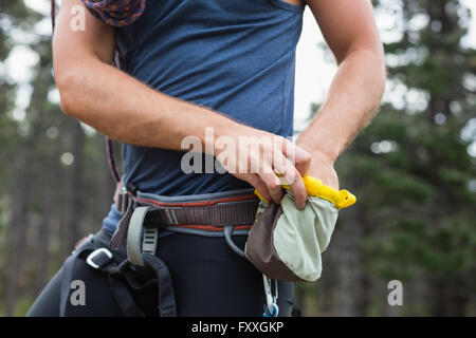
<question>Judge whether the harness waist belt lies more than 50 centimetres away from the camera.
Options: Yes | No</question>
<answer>Yes</answer>
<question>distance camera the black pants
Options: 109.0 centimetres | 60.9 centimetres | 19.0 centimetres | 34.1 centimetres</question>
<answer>109.0 centimetres</answer>
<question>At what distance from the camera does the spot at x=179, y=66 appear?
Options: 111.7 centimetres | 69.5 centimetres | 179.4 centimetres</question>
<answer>111.7 centimetres</answer>
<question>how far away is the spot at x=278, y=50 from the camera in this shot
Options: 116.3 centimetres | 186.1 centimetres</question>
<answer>116.3 centimetres</answer>
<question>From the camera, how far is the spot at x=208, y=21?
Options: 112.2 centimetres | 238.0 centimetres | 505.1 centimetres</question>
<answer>112.2 centimetres</answer>
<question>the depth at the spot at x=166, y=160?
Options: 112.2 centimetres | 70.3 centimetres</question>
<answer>112.2 centimetres</answer>
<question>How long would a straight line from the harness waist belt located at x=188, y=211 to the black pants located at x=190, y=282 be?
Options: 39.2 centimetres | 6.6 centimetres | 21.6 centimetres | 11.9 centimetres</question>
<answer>11.9 centimetres</answer>
